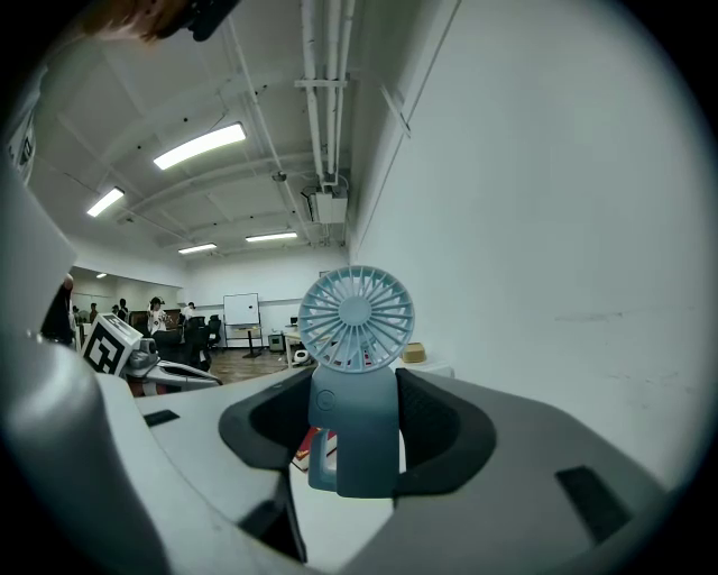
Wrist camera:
> Pick the nearer of the spot at (323, 178) and the spot at (494, 363).
the spot at (494, 363)
> Straight-line distance, the spot at (348, 249) to the spot at (342, 198)? No need to be exact.
2.3m
> Which of these is closer to the viewer: the spot at (288, 217) or the spot at (348, 249)?
the spot at (288, 217)
> hey which is further back, the spot at (357, 306) or the spot at (342, 198)
the spot at (342, 198)
